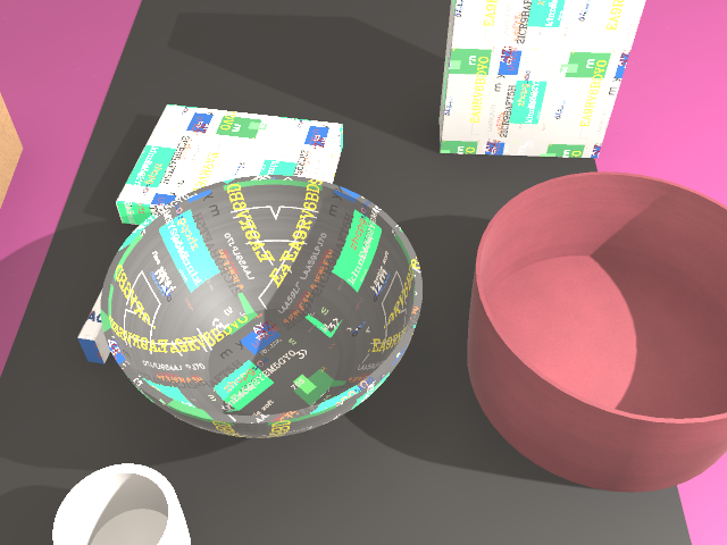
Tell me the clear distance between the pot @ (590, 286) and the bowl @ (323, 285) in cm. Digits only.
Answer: 2.0
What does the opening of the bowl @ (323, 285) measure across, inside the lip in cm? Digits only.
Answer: 10.8
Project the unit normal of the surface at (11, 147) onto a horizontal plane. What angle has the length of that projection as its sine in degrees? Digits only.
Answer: 90
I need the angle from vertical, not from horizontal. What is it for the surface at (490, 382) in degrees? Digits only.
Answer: 3
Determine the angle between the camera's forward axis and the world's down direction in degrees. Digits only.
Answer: 41
